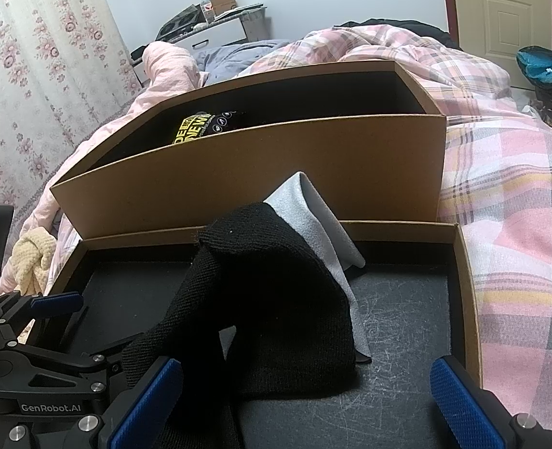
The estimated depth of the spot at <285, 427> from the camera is 12 cm.
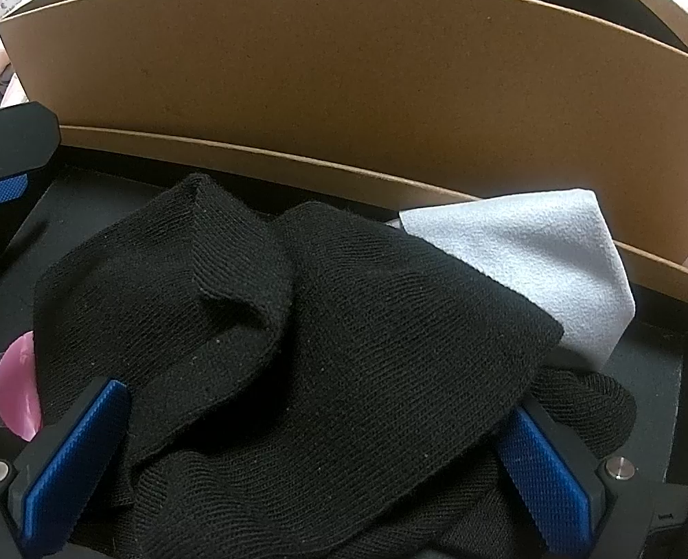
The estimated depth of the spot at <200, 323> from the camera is 10 cm.
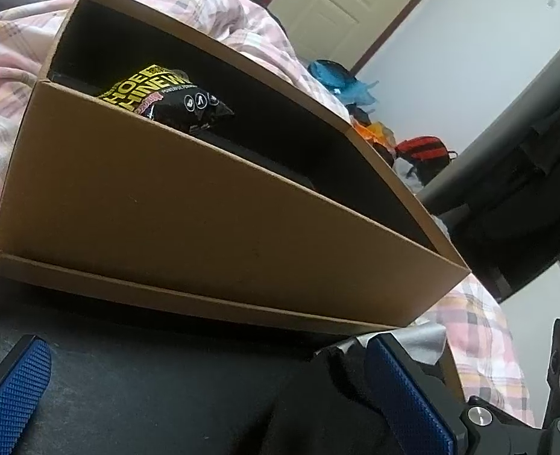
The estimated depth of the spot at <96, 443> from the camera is 11 cm.
